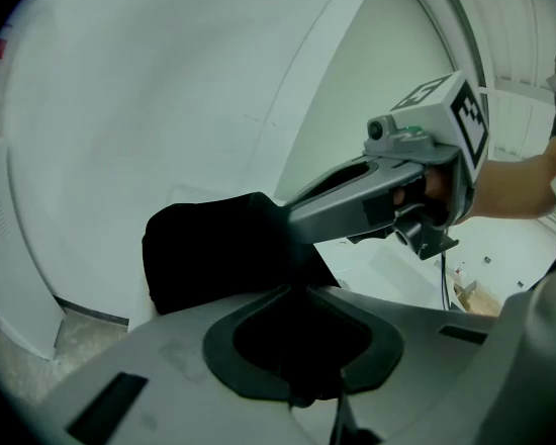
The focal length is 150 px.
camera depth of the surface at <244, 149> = 0.357 m.
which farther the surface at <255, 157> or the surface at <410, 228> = The surface at <255, 157>.
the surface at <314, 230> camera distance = 0.095 m.
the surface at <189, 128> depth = 0.292 m.
